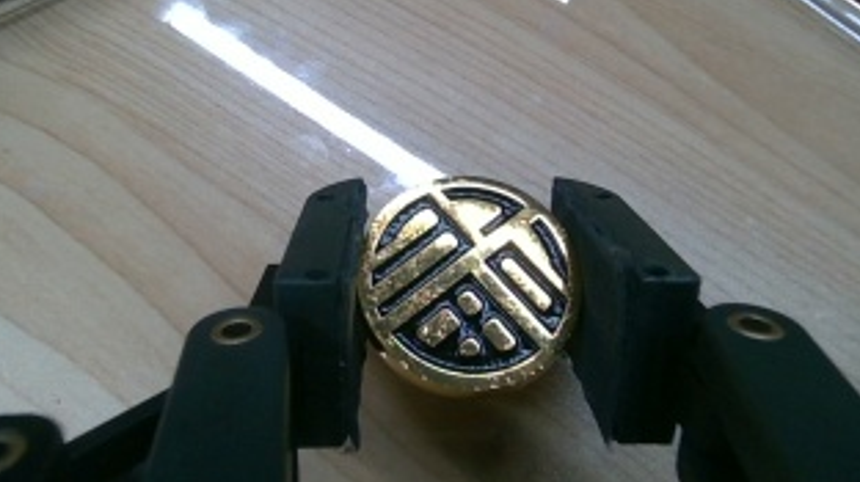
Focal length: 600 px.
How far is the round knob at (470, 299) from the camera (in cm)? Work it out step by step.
Real size ≈ 2.9 cm
Opposite edges: (459, 177), (478, 388)
Apparent size = sqrt((478 - 459)^2 + (388 - 177)^2) = 212 px
Distance = focal length * real size / apparent size = 600 * 2.9 / 212 = 8.2 cm
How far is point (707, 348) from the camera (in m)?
0.064
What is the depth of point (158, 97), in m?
0.136
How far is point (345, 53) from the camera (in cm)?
14.2
